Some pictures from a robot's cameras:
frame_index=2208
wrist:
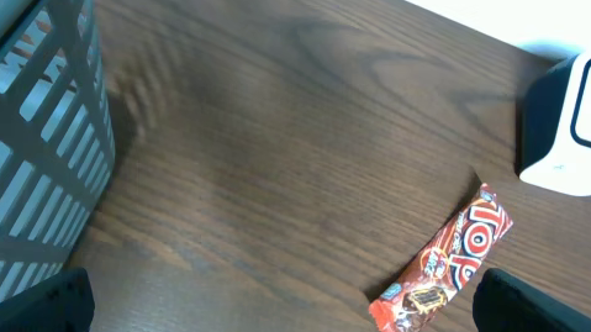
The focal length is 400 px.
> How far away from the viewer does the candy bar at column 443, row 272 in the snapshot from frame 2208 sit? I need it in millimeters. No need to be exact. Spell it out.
three hundred fifty-four millimetres
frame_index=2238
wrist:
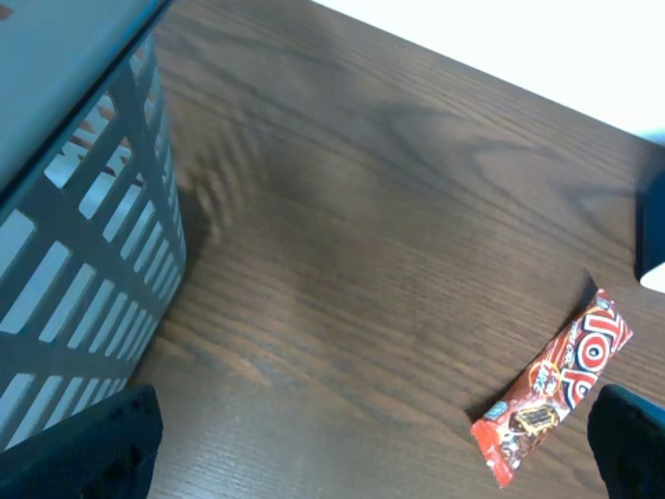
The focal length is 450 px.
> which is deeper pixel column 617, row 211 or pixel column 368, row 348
pixel column 617, row 211
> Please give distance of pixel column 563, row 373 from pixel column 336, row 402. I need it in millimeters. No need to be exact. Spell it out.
one hundred seventy-nine millimetres
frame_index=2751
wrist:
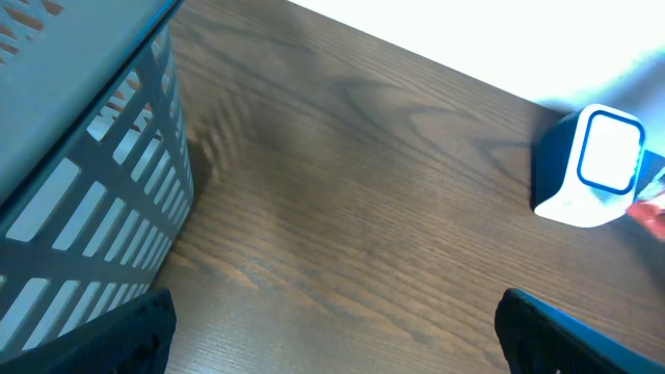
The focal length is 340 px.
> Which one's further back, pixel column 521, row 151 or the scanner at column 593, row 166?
pixel column 521, row 151
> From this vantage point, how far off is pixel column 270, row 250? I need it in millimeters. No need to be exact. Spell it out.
three hundred forty-two millimetres
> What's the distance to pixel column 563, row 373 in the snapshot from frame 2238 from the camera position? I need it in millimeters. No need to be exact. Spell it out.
three hundred thirty-seven millimetres
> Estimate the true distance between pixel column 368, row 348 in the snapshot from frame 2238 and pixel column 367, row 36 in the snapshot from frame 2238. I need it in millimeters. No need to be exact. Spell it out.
two hundred ninety-seven millimetres
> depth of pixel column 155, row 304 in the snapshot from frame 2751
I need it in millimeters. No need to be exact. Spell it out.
eighty-six millimetres
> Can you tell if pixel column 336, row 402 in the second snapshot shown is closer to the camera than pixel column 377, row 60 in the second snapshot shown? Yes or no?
yes
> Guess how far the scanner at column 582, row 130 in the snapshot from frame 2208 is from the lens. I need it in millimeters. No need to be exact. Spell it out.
three hundred seventy-two millimetres
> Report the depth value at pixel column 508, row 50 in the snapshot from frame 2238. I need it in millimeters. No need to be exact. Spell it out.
four hundred twelve millimetres
